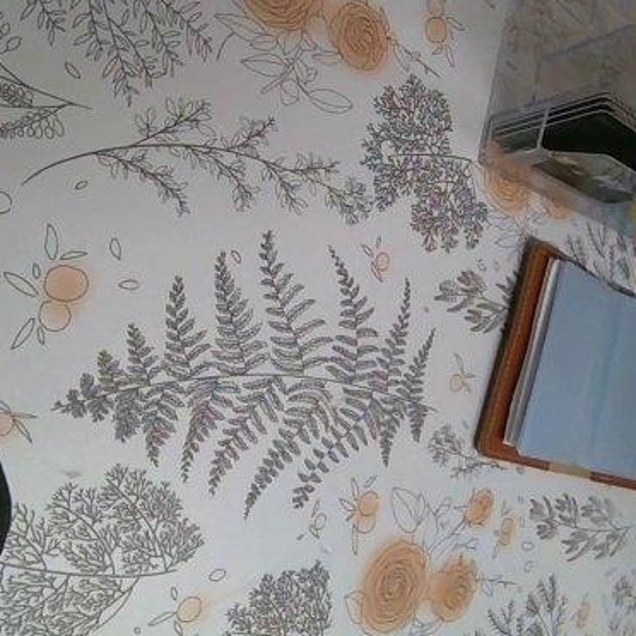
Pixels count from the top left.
To reach the brown leather cover at pixel (539,255), the hand has to go right.
To be level with the brown leather cover at pixel (539,255), the gripper must still advance 8.5 inches.
